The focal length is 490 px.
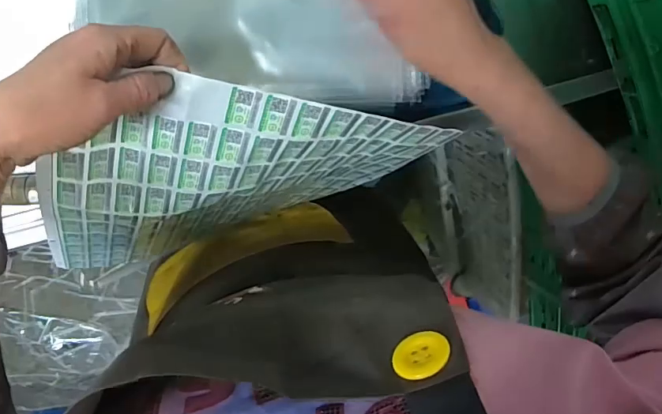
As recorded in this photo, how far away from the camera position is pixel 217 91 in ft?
0.849

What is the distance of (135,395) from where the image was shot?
0.773ft

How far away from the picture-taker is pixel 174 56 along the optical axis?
0.248 m

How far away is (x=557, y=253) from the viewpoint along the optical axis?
0.304 meters

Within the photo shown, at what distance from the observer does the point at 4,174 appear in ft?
0.653

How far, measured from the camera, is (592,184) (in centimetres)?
26.5

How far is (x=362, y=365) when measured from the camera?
0.631 feet
